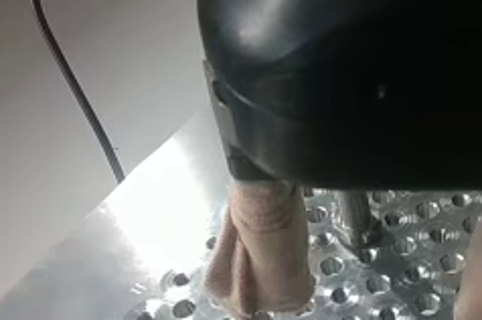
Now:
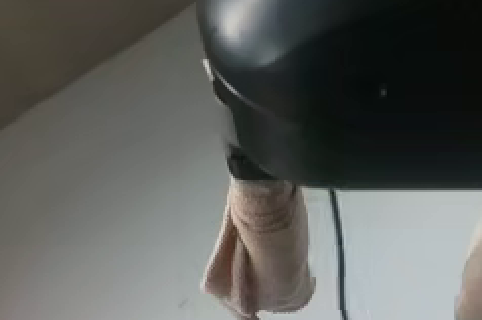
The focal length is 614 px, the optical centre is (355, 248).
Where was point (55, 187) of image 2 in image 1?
out of view
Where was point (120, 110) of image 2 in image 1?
out of view
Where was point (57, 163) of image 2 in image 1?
out of view
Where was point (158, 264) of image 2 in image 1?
out of view
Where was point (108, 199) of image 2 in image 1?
out of view
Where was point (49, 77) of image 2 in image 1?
out of view
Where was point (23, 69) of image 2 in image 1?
out of view
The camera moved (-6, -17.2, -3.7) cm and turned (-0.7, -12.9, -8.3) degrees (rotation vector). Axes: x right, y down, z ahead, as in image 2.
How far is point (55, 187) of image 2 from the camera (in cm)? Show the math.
Match in image 1: out of view, so can't triangulate
Depth by eye: about 172.0 cm
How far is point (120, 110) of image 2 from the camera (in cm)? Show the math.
Match in image 1: out of view, so can't triangulate
Depth by eye: about 191.4 cm
